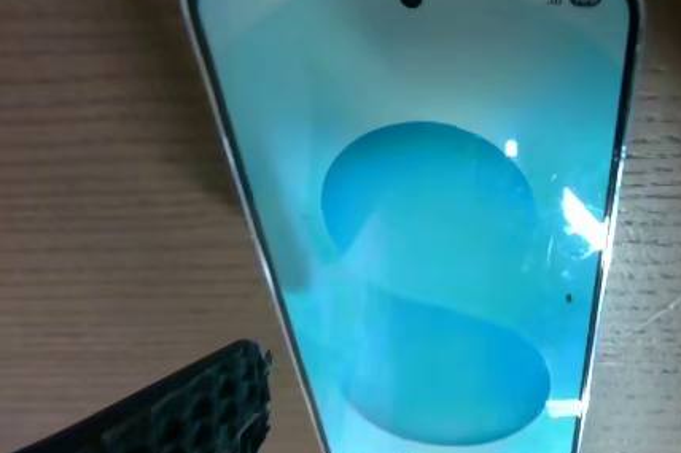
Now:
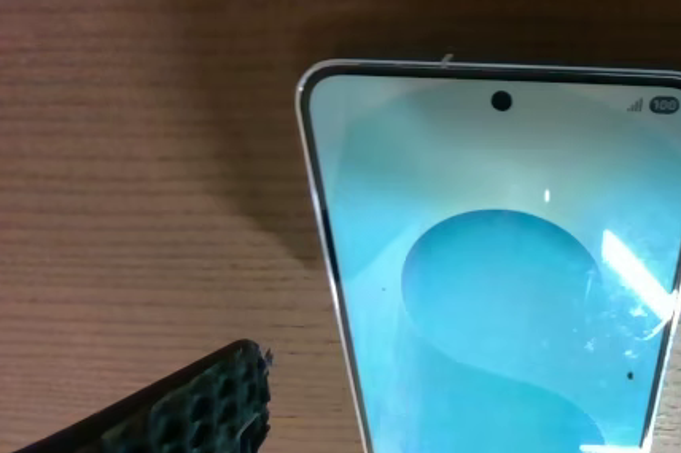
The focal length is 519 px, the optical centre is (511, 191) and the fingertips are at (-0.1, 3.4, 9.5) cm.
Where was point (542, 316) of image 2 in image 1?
[474, 240]
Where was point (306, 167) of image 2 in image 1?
[204, 81]
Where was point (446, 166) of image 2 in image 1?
[358, 73]
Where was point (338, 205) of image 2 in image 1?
[242, 121]
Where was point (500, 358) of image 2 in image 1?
[435, 288]
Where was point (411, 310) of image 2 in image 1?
[336, 239]
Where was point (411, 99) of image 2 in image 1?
out of view
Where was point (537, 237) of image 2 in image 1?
[460, 151]
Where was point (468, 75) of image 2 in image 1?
out of view
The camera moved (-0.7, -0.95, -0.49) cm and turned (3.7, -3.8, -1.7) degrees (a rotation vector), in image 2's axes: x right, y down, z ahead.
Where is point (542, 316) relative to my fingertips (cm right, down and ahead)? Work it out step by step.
Same point in image 1: (474, 240)
Lens distortion: small
Without the rotation = (474, 240) rotated by (-3.7, 3.8, 1.7) degrees = (506, 273)
Shift in y = 273 - 316 = -43 px
Pixels from centre = 273 - 191 = 82 px
Depth = (focal length * move down - pixels from centre * move ahead) / shift = (519 * (-0.95) - 82 * (-0.49)) / (-43) = (-493.05 - (-40.18)) / (-43) = -452.87 / (-43) = 10.5 cm
Right of the camera = (x - centre x) * depth / focal length = (542 - 511) * 10.5 / 519 = 0.6 cm
Down from the camera = (y - centre y) * depth / focal length = (316 - 191) * 10.5 / 519 = 2.5 cm
From the fingertips = (right, down, depth) - fingertips = (0.6, 2.5, 10.5) - (-0.1, 3.4, 9.5) = (0.7, -0.9, 1.0) cm
Would closing now pinch that exact spot? maybe
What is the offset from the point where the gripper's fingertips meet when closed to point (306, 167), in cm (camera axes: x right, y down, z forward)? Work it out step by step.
Same point in image 1: (204, 81)
Lens distortion: small
Without the rotation = (204, 81) rotated by (-3.7, 3.8, 1.7) degrees = (255, 111)
Shift in y = 111 - 167 = -56 px
Pixels from centre = 111 - 191 = -80 px
Depth = (focal length * move down - pixels from centre * move ahead) / shift = (519 * (-0.95) - (-80) * (-0.49)) / (-56) = (-493.05 - 39.2) / (-56) = -532.25 / (-56) = 9.5 cm
Right of the camera = (x - centre x) * depth / focal length = (306 - 511) * 9.5 / 519 = -3.8 cm
Down from the camera = (y - centre y) * depth / focal length = (167 - 191) * 9.5 / 519 = -0.4 cm
From the fingertips = (right, down, depth) - fingertips = (-3.8, -0.4, 9.5) - (-0.1, 3.4, 9.5) = (-3.7, -3.8, 0.0) cm
Would closing now pinch that exact spot? no
